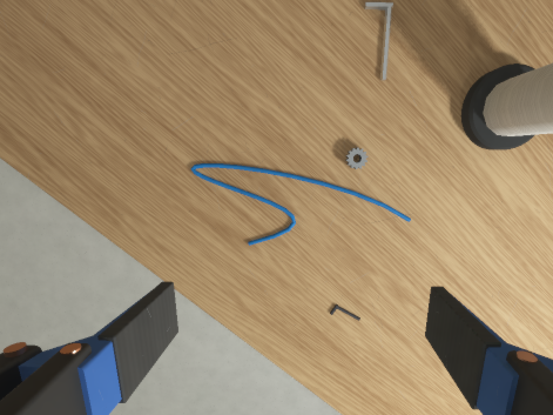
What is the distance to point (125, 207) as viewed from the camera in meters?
0.40

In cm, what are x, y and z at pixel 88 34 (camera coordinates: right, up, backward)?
(-20.4, 18.9, -36.7)

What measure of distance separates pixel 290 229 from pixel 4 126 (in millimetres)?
362

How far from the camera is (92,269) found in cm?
127.4

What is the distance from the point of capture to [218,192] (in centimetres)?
38.3

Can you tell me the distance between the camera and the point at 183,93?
0.37 metres

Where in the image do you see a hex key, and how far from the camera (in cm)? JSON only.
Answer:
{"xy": [344, 310], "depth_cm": 39.0}

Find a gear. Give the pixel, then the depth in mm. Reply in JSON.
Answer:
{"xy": [359, 154], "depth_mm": 343}

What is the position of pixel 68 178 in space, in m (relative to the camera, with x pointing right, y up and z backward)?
(-0.254, 0.034, -0.400)

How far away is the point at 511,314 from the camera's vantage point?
1.215ft

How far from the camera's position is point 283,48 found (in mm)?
346

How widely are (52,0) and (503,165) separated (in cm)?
54.4

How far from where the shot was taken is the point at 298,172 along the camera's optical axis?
368 mm

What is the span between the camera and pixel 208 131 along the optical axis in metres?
0.37
